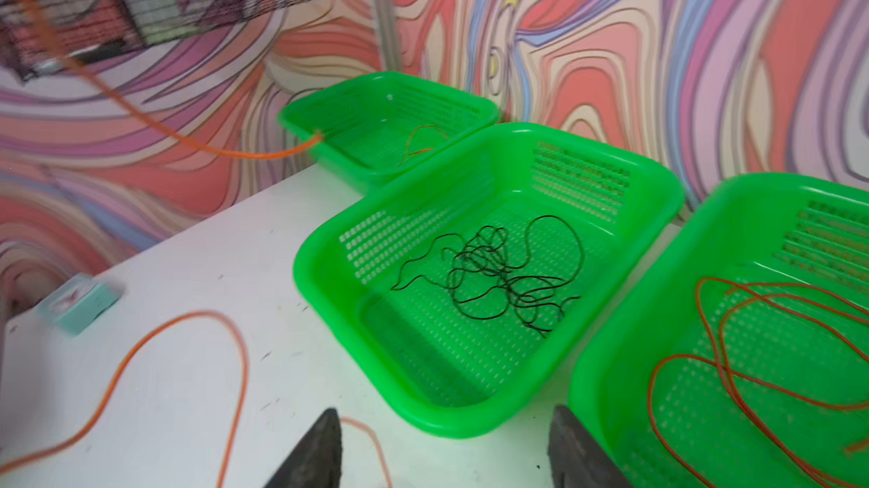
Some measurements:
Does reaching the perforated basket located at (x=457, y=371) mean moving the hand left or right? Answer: right
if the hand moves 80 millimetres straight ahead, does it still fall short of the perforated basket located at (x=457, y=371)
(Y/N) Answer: Y
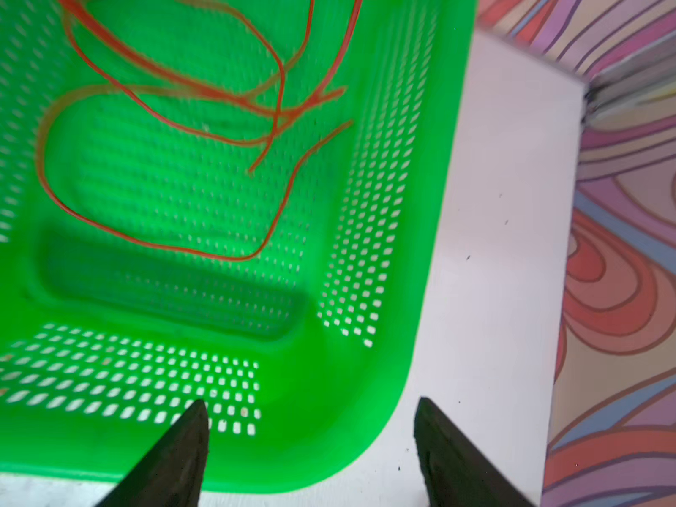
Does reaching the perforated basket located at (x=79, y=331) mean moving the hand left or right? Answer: left
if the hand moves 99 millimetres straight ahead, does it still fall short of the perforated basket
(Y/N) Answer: N
